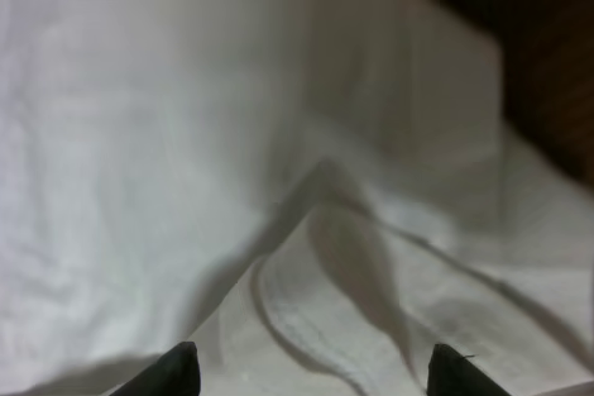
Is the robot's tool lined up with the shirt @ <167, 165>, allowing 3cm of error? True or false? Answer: False.
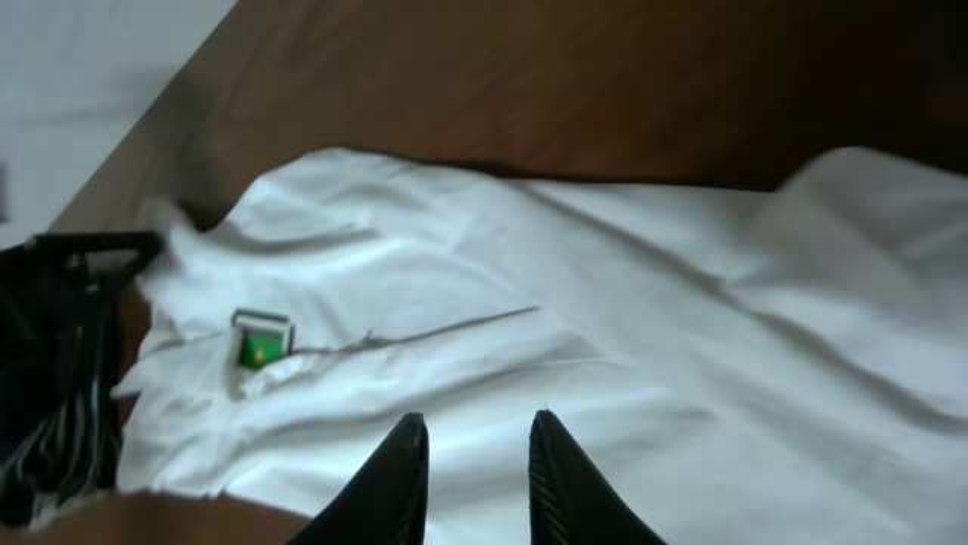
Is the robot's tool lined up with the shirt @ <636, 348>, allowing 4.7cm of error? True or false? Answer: False.
